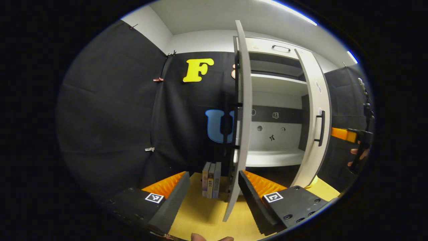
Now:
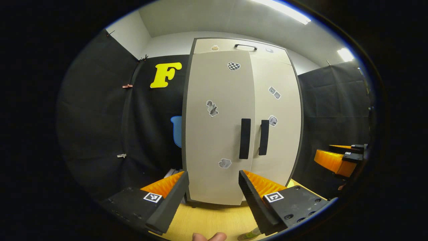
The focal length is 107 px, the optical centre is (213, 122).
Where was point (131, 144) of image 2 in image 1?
[161, 137]
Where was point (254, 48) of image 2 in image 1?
[288, 49]
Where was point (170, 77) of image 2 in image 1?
[203, 72]
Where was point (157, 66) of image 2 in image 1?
[188, 61]
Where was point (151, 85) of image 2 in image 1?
[184, 79]
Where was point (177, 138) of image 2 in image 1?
[211, 131]
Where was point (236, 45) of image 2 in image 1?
[273, 46]
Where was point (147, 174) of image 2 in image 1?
[174, 169]
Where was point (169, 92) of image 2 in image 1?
[202, 86]
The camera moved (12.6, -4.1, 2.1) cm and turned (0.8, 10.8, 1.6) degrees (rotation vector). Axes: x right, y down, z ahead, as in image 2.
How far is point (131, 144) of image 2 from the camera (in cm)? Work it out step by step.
In image 1: (161, 137)
Lens distortion: too large to triangulate
Depth: about 75.6 cm
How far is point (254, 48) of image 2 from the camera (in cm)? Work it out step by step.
In image 1: (288, 49)
Lens distortion: too large to triangulate
Depth: about 41.2 cm
